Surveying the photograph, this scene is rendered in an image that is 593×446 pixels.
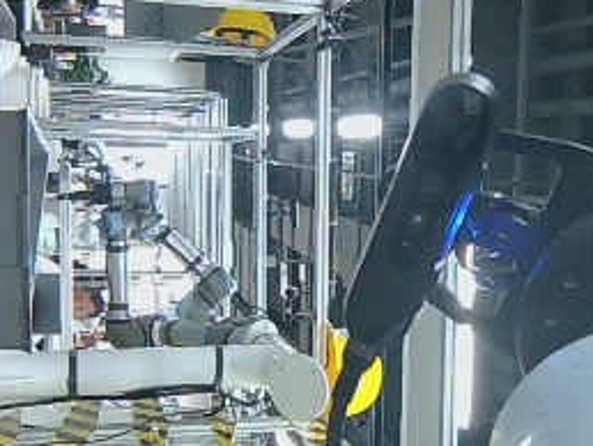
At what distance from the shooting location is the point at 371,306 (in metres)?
0.343

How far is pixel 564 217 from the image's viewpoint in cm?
30.9

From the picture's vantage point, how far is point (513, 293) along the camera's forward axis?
31.3cm

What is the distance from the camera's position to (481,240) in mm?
318

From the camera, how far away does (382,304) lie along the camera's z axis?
13.44 inches

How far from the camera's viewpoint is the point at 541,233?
12.17 inches

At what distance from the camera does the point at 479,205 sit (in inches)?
12.71

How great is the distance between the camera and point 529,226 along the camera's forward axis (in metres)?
0.311
